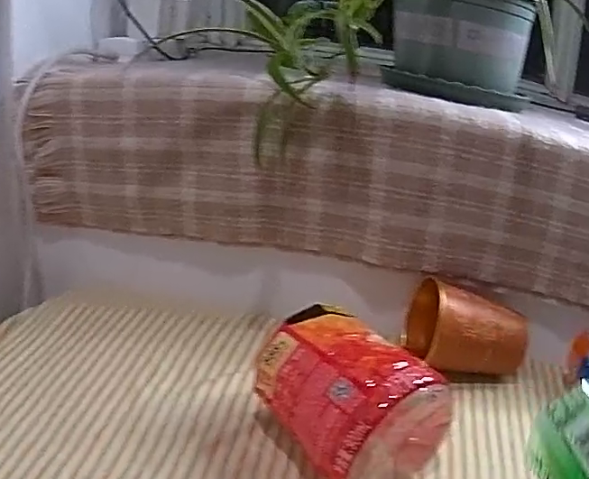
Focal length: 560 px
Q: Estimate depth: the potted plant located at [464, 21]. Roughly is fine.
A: The potted plant located at [464, 21] sits 46 cm from the camera.
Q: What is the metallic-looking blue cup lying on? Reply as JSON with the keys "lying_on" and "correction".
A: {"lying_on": "a striped surface", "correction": "The metallic-looking cup is copper-orange, not blue."}
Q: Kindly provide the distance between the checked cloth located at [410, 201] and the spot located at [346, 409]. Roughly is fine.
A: The distance from the checked cloth located at [410, 201] to the spot located at [346, 409] is 20 cm.
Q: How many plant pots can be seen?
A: Just one.
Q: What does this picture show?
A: A red-wrapped container and a copper-coloured cup lie on their sides on a striped surface, with part of a green item at the edge and a plant on a cloth-covered windowsill behind.
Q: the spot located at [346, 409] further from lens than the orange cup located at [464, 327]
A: no
